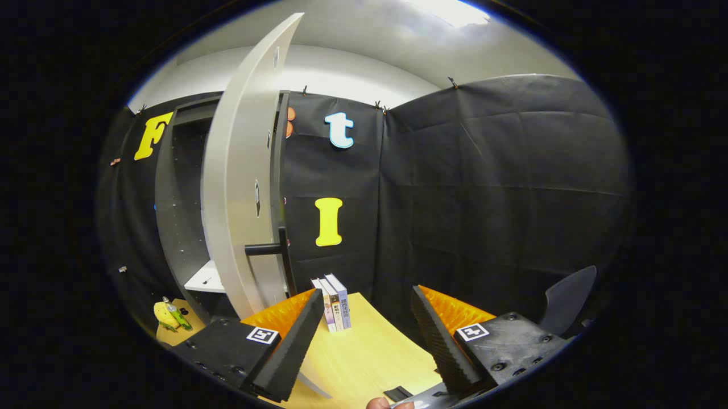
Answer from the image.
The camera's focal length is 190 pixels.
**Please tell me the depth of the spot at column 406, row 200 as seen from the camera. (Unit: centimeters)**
107 centimeters.

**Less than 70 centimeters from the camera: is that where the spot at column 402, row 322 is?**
No

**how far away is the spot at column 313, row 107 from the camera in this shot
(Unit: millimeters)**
Maybe 919 millimeters.

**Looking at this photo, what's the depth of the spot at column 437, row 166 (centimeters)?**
88 centimeters, roughly.

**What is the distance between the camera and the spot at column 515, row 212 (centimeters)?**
Roughly 57 centimeters.

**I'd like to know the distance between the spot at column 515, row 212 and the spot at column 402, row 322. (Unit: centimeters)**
Best guess: 111 centimeters.

